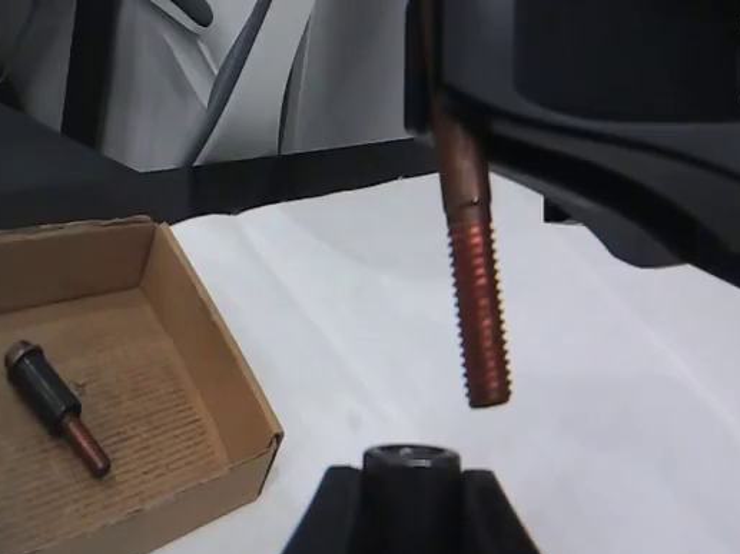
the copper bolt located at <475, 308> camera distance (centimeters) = 12
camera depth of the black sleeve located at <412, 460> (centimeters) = 10
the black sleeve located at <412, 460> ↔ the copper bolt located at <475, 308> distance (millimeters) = 32
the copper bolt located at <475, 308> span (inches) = 2
